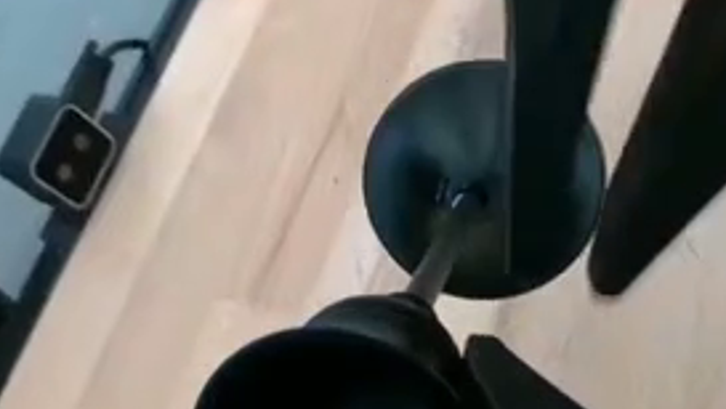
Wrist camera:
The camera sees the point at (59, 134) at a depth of 16.7 inches.
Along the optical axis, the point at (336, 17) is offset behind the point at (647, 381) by 5.0 inches.
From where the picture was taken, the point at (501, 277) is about 5.6 inches away.
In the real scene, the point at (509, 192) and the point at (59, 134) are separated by 13.5 inches, point to point.
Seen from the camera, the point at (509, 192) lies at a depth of 5.1 inches.
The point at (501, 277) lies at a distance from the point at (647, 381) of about 8.6 inches.
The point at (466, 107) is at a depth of 6.1 inches.
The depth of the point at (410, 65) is 17.0 inches.
